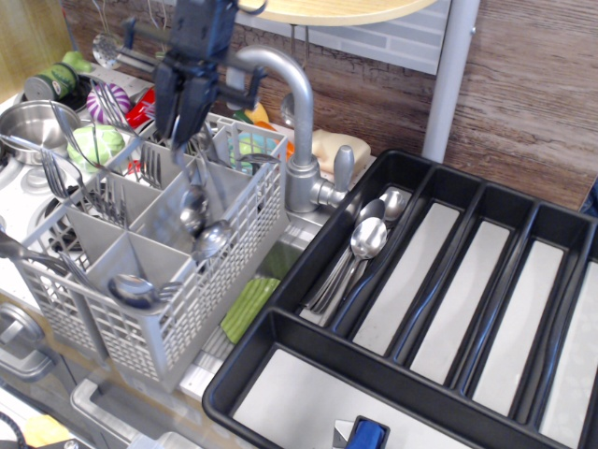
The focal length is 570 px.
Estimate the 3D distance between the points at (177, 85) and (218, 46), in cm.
4.0
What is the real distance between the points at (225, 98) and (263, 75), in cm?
3.1
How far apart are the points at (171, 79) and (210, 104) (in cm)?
3.7
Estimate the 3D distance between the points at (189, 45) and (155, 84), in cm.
3.6
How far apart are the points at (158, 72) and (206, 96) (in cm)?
3.5
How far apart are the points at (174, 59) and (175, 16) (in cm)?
3.0
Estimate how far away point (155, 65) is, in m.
0.377
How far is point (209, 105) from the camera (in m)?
0.407
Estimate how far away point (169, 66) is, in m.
0.379
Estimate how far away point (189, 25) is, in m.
0.364
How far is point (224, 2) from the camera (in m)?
0.362
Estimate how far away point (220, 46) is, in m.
0.389
